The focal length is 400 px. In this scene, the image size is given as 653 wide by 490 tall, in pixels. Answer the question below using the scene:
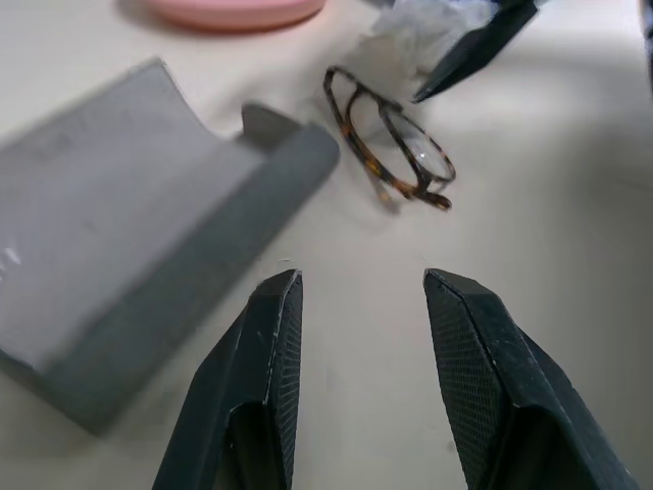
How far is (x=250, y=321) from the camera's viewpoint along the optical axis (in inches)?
2.94

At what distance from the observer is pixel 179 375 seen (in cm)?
13.4

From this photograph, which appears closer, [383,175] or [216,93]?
[383,175]

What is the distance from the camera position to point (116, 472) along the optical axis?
0.372ft

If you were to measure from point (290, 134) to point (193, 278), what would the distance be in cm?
9.8

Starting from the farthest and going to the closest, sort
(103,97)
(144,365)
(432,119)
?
1. (432,119)
2. (103,97)
3. (144,365)

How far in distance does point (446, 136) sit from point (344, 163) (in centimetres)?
6.3

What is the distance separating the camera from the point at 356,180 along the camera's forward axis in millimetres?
201

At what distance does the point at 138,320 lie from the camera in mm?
119

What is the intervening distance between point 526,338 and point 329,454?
2.52 inches

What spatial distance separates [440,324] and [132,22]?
35.8 centimetres

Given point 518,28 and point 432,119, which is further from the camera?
point 432,119

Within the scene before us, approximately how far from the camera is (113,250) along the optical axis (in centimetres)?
16.6

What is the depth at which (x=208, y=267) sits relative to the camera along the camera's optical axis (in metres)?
0.142

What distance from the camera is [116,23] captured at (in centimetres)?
32.2

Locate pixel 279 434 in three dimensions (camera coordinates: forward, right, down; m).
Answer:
(0.063, -0.008, 0.030)

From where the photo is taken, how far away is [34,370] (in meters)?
0.110

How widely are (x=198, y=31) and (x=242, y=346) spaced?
1.055 feet

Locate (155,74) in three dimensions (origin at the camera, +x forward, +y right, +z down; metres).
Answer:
(0.196, -0.085, -0.086)

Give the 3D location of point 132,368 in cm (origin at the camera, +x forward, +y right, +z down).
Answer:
(11.9, -5.9, 3.6)

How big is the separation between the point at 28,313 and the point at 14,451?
0.048 metres

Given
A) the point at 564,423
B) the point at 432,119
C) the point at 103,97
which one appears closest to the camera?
the point at 564,423

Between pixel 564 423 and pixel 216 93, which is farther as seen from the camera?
pixel 216 93
